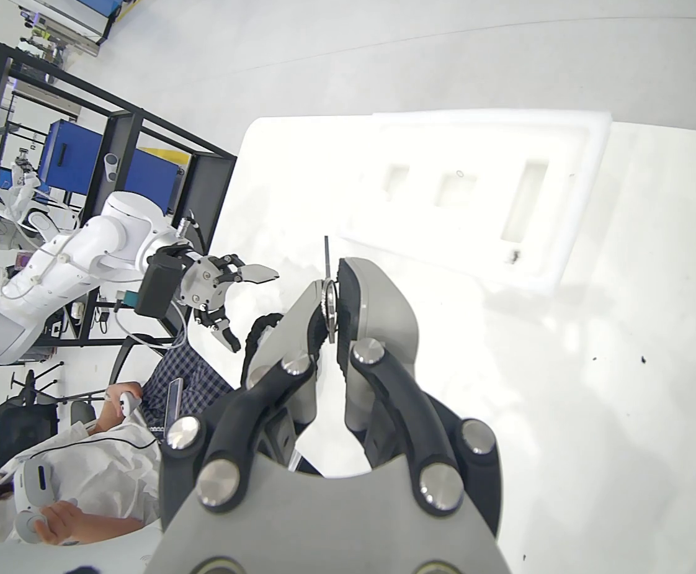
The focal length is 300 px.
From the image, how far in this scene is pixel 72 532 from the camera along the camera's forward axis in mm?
566

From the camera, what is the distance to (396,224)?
16.92 inches

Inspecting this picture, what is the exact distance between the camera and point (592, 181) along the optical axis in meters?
0.305

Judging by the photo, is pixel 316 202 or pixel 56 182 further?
pixel 56 182

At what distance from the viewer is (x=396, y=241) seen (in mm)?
426

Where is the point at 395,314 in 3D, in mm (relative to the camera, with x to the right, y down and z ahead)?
(14, 9, 92)

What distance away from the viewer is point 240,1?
78.32 inches

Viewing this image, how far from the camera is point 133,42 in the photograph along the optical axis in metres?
3.317

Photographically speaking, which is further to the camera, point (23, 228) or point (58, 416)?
point (23, 228)

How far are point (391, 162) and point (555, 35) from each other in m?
0.974

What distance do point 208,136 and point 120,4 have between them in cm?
378.6

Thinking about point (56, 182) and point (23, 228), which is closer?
point (56, 182)

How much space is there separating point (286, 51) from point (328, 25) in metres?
0.299

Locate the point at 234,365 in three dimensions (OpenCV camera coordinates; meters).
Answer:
(-0.253, 0.173, 0.645)

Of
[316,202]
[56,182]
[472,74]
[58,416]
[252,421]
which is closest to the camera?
[252,421]

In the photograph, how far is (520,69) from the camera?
3.047 ft

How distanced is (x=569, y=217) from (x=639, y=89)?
872mm

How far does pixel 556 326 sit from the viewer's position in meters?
0.338

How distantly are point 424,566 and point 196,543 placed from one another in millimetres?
40

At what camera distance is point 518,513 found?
1.106 feet

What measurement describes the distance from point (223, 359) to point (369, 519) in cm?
69.1

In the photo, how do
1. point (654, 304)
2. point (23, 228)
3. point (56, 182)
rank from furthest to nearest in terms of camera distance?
point (23, 228) → point (56, 182) → point (654, 304)

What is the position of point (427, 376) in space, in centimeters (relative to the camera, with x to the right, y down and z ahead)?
(10.8, 12.5, 41.6)
